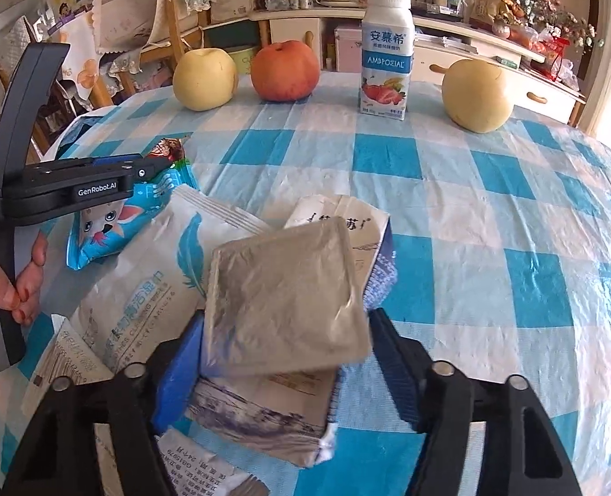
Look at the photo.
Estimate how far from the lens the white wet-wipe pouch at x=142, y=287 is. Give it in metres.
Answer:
0.126
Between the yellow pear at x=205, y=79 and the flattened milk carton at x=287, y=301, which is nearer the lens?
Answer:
flattened milk carton
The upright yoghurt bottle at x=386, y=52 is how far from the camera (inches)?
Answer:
7.7
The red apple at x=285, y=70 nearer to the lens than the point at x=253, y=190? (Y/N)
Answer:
N
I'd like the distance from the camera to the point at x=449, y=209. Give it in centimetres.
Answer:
17.7
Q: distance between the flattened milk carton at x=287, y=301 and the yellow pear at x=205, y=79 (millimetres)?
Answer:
270
